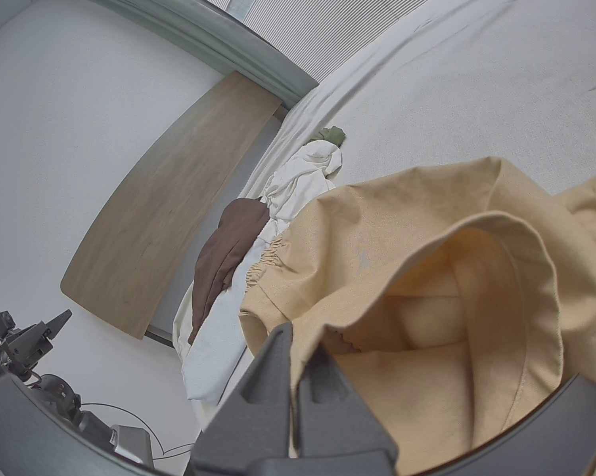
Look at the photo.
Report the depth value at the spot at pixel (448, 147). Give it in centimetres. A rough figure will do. 17 cm.
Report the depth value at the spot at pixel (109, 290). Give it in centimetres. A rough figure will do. 60 cm.
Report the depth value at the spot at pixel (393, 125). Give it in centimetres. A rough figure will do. 27 cm.
